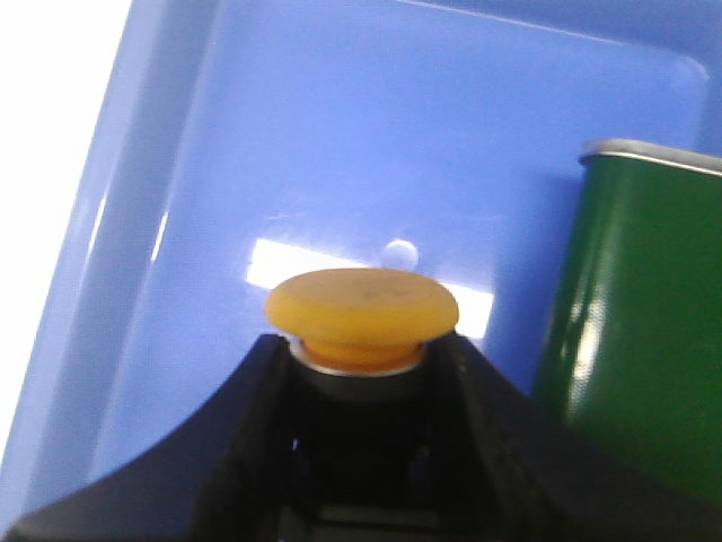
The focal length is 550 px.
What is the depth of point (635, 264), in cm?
16.3
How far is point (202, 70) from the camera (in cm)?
24.1
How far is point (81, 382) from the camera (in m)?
0.22
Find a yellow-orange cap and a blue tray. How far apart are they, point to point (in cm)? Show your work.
Yellow-orange cap: pixel (364, 321), depth ≈ 10.3 cm
Blue tray: pixel (279, 138), depth ≈ 24.2 cm
Difference in the image plane ≈ 7.1 cm
Depth difference = 24.2 - 10.3 = 13.9 cm
Total distance = √(difference in the image plane² + depth difference²) = √(7.1² + 13.9²) = 15.6 cm
